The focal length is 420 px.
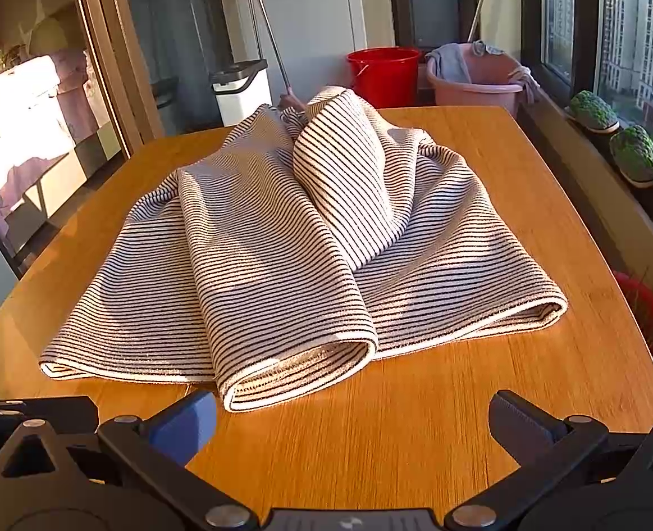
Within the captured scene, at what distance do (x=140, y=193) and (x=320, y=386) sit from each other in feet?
1.228

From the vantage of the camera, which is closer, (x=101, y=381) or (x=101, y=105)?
(x=101, y=381)

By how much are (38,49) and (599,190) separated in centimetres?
409.2

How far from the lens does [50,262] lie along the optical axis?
0.379 m

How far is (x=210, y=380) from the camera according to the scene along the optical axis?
0.743 feet

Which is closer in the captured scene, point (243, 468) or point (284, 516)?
point (284, 516)

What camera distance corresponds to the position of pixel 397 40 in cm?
195.1

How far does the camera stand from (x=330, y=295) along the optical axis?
0.229 metres

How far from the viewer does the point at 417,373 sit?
0.219m

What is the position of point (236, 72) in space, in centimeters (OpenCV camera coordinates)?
(-38.6, -81.1, 159.3)

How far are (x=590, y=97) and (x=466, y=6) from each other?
3.290 feet

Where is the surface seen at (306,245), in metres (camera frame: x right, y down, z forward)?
(-0.013, -0.013, 0.266)

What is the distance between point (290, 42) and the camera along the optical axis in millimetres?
1985

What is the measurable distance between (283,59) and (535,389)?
221.9 centimetres

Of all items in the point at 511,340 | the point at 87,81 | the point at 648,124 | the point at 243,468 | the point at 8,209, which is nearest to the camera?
the point at 243,468

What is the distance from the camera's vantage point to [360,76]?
5.828ft

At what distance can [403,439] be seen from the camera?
18.9 centimetres

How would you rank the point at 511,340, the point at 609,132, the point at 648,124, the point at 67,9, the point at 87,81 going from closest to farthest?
1. the point at 511,340
2. the point at 648,124
3. the point at 609,132
4. the point at 87,81
5. the point at 67,9

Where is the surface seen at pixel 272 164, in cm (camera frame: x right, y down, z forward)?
(-4.4, -8.2, 33.0)

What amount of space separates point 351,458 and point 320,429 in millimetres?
24

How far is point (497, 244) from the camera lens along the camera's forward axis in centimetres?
26.5

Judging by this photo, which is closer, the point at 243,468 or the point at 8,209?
the point at 243,468

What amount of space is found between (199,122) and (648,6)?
198.6cm
